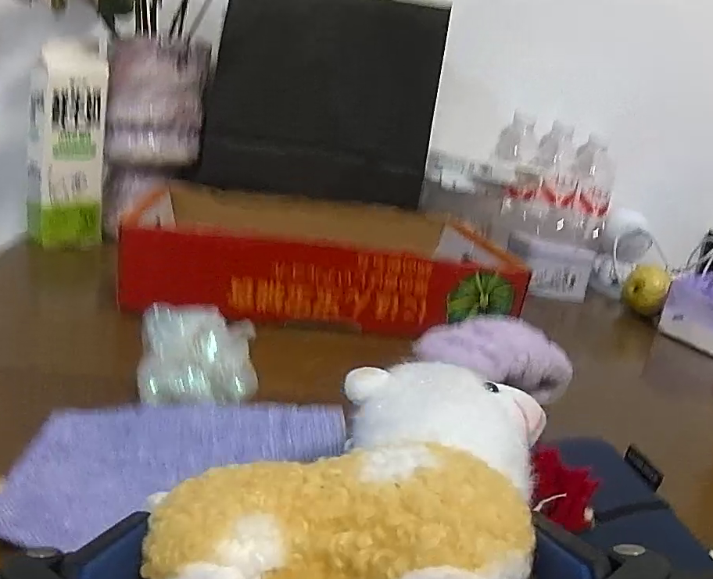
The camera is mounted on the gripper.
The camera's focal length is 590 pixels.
The spot at <660, 281> has a depth from the camera of 0.689 m.
Measured from the camera, the closer of the spot at <216, 23> and the spot at <68, 209> is the spot at <68, 209>.
Measured point to point, the spot at <68, 209> and the spot at <538, 287> are 0.556 m apart.
From the lens, the spot at <514, 347> is about 0.330 m away.
Along the camera's viewing axis, the spot at <205, 180> is 0.637 m out.
The range from the camera to the spot at <538, 287> is 0.705 m.
Relative to the camera, the spot at <612, 41> sits at a depth of 0.765 m.
